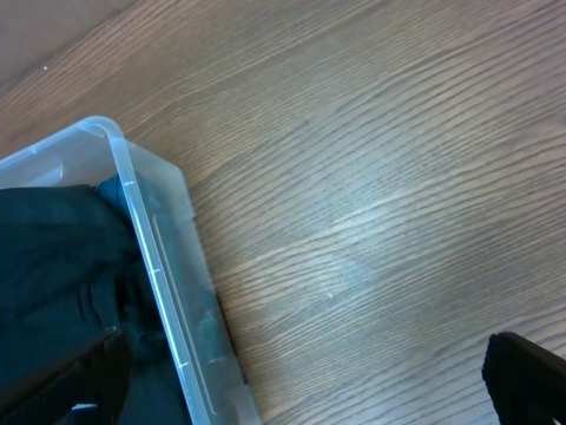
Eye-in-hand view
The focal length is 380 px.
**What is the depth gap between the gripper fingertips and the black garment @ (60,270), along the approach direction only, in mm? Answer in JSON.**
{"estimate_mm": 240}

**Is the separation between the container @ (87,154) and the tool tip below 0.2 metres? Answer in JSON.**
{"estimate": false}

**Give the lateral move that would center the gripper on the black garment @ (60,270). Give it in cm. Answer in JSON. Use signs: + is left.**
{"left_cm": 24.4}

